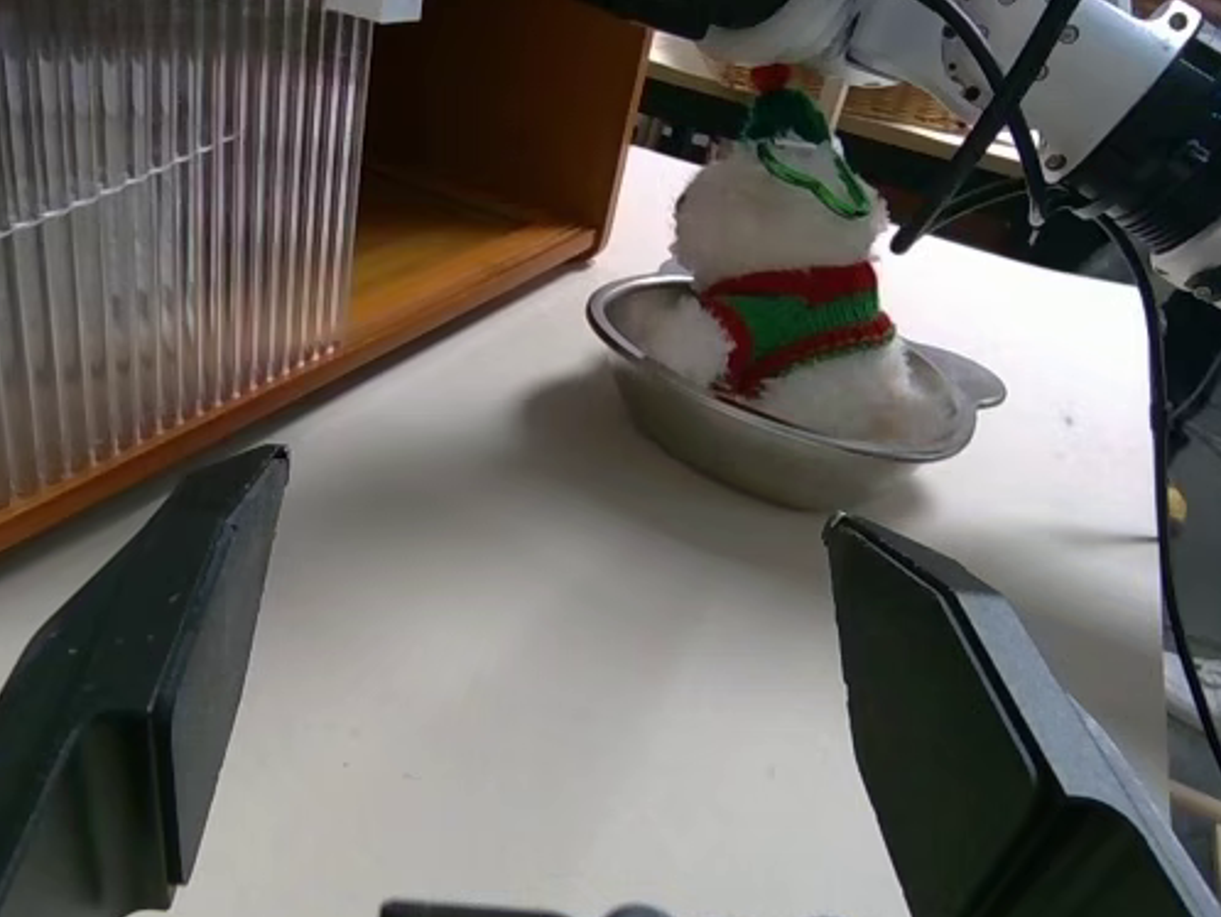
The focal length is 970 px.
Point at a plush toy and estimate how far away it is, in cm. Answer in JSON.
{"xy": [785, 329], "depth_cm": 33.3}
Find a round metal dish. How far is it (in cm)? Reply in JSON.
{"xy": [790, 464], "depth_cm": 33.0}
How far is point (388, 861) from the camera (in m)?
0.201
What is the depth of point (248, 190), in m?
0.275
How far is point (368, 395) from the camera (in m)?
0.365
